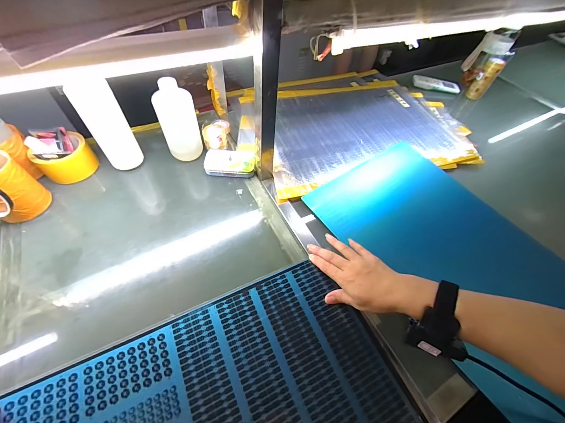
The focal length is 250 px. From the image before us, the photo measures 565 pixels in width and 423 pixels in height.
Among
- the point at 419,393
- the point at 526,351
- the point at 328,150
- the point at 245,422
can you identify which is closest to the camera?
the point at 526,351

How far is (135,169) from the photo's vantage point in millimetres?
556

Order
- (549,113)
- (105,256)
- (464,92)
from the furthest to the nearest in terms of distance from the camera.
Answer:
(549,113) > (464,92) > (105,256)

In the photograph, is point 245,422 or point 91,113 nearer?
point 245,422

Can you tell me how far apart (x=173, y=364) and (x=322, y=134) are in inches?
22.55

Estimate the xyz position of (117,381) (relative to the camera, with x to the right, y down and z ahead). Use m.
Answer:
(-0.218, 0.225, 0.329)

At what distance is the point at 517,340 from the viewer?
243 mm

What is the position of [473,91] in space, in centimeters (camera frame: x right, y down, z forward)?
(60.3, -37.9, 78.2)

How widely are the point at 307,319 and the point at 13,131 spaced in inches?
24.40

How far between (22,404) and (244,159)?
1.620 feet

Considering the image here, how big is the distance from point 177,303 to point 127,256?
12.3 centimetres

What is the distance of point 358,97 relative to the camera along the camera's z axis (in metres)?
0.77

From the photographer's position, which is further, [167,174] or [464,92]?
[464,92]

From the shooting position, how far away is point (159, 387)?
1.080ft

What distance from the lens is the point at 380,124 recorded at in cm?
69.0

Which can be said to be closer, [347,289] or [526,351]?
[526,351]

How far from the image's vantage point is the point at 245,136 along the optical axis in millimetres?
629

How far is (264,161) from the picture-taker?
0.52 m

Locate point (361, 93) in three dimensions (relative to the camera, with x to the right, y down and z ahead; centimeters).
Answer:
(25.1, -37.7, 78.9)

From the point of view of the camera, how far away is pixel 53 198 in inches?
19.95

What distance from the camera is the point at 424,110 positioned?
0.74m

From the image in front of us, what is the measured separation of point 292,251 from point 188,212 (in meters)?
0.22

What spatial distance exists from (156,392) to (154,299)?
0.411 ft
